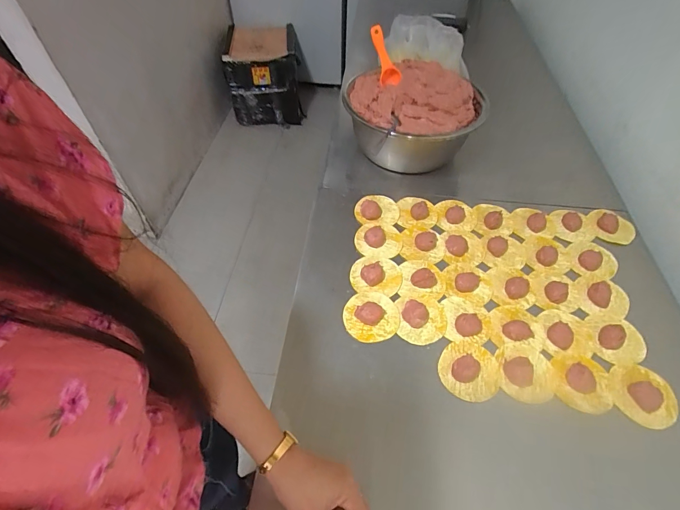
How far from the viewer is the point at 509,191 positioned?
1037 millimetres

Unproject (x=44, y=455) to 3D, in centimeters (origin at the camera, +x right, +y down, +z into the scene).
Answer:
(-12.7, 8.6, 15.5)

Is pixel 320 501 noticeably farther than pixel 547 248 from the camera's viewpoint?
No

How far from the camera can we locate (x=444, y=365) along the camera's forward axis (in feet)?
1.664

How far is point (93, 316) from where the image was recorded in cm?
18.9

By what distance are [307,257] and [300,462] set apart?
1.135 feet

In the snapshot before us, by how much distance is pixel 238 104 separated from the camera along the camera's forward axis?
2.142m

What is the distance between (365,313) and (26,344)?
1.387ft

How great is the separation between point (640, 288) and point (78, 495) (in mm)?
758

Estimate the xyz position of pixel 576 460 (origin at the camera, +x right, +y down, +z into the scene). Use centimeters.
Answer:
(30.3, 26.3, 46.2)

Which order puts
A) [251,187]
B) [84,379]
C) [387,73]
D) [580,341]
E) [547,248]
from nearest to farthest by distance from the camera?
[84,379] < [580,341] < [547,248] < [387,73] < [251,187]

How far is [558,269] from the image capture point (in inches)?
23.87

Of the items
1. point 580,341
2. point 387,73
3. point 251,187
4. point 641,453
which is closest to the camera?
point 641,453

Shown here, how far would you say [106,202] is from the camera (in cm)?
22.7

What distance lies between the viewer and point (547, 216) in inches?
26.10

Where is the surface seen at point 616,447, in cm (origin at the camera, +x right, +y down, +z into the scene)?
(34.9, 24.3, 45.7)

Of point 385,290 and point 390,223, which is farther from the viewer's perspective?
point 390,223

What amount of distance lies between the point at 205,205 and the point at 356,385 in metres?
1.966

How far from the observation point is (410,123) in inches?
27.53

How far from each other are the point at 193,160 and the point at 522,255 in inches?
76.71

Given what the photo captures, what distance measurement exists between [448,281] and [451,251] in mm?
62

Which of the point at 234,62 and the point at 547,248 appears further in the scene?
the point at 234,62

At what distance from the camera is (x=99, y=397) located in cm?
17.8
